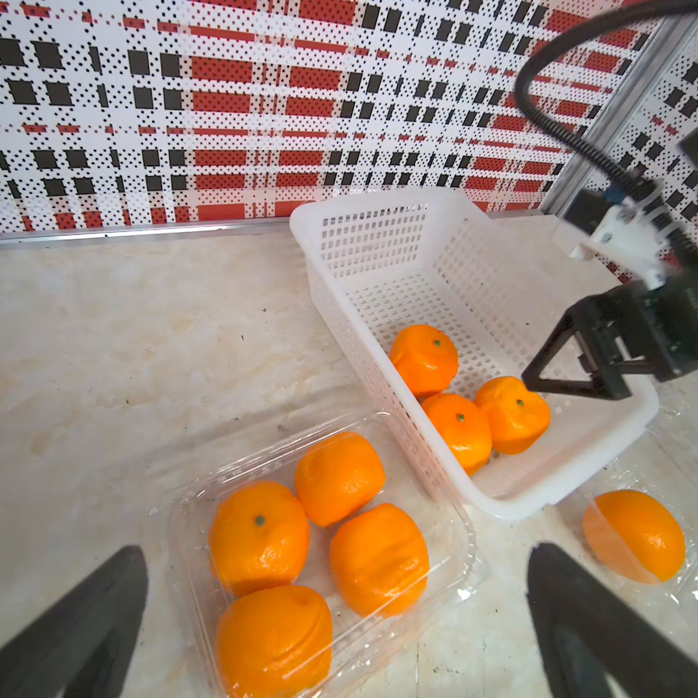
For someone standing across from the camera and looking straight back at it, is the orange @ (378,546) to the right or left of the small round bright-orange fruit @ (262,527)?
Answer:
left
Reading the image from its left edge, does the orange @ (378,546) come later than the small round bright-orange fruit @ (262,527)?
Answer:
yes
